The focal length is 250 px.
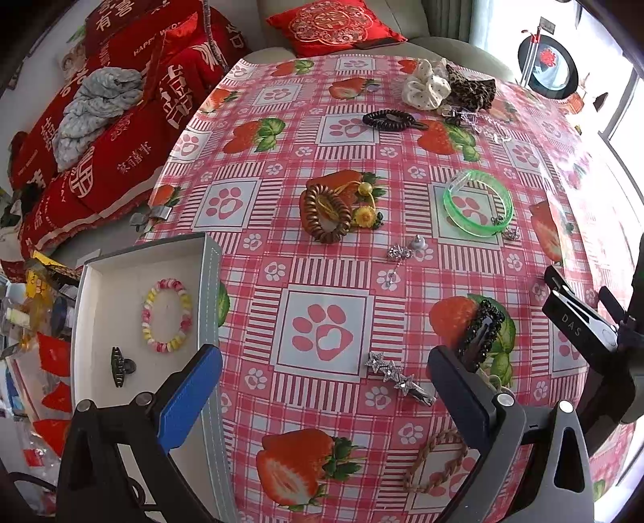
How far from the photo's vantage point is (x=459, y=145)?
9.62 inches

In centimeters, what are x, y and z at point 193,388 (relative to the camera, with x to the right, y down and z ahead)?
(-5.0, 4.3, 7.8)

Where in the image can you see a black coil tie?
[389, 120]

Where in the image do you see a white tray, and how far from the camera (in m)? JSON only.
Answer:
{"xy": [209, 306], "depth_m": 0.190}

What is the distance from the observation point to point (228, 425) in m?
0.172

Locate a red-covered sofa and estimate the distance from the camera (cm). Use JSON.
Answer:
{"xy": [137, 144], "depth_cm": 70.6}

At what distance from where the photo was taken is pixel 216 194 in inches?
10.27

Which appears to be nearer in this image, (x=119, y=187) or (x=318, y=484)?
(x=318, y=484)

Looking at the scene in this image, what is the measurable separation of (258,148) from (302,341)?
241mm

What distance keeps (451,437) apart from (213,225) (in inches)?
11.81

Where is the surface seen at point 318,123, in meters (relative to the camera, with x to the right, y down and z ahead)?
(-0.008, -0.199, 0.284)

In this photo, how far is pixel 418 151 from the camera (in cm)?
24.6

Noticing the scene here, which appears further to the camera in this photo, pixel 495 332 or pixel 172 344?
pixel 172 344

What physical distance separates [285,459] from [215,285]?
0.526 ft

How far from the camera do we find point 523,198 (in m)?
0.209

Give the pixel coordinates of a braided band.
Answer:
[433,463]

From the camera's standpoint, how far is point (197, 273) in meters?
0.216

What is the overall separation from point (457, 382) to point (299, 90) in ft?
1.451

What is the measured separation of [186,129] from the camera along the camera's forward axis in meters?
0.307

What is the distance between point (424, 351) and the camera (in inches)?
6.88

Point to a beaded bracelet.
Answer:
(167, 316)

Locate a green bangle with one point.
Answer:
[479,207]

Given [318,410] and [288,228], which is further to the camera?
[288,228]
